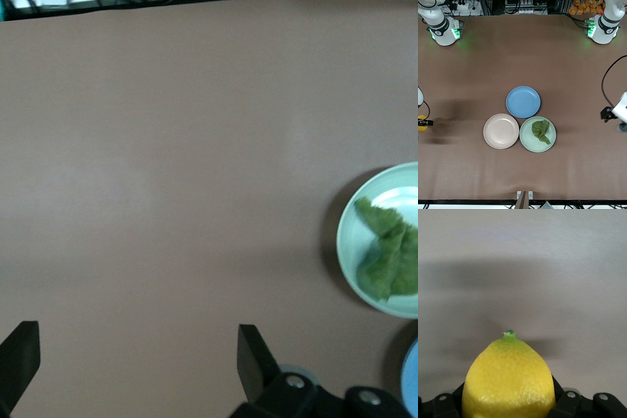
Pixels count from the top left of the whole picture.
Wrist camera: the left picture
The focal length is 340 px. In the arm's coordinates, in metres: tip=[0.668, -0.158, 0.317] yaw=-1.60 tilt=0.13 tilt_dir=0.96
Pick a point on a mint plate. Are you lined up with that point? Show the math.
Mint plate: pixel (402, 194)
Spot straight below the gripper: (177, 251)
Offset right in the picture ≈ 0.298 m
Offset up in the picture ≈ 0.073 m
Picture right, in the arm's axes = (cos(yaw), sin(yaw)) = (cos(-1.60), sin(-1.60)) = (-0.029, -1.000)
Picture up, in the arm's axes = (-sin(yaw), cos(yaw)) = (1.000, -0.029)
Move = offset right × picture right + offset up × picture up = 0.298 × (-0.029, -1.000) + 0.073 × (1.000, -0.029) = (0.064, -0.300) m
Goal = tip + move = (0.668, -0.158) + (0.064, -0.300) = (0.732, -0.458) m
Length of the move = √(0.064² + (-0.300)²) = 0.307 m
Lined up (within 0.02 m)? 0.307 ≥ 0.02, so no
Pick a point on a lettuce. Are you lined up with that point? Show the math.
Lettuce: pixel (395, 257)
Spot straight below the gripper: (177, 251)
Offset right in the picture ≈ 0.280 m
Offset up in the picture ≈ -0.007 m
Picture right, in the arm's axes = (cos(yaw), sin(yaw)) = (cos(-1.60), sin(-1.60)) = (-0.029, -1.000)
Picture up, in the arm's axes = (-sin(yaw), cos(yaw)) = (1.000, -0.029)
Move = offset right × picture right + offset up × picture up = 0.280 × (-0.029, -1.000) + (-0.007) × (1.000, -0.029) = (-0.015, -0.280) m
Goal = tip + move = (0.668, -0.158) + (-0.015, -0.280) = (0.653, -0.438) m
Length of the move = √((-0.015)² + (-0.280)²) = 0.280 m
Lined up (within 0.02 m)? 0.280 ≥ 0.02, so no
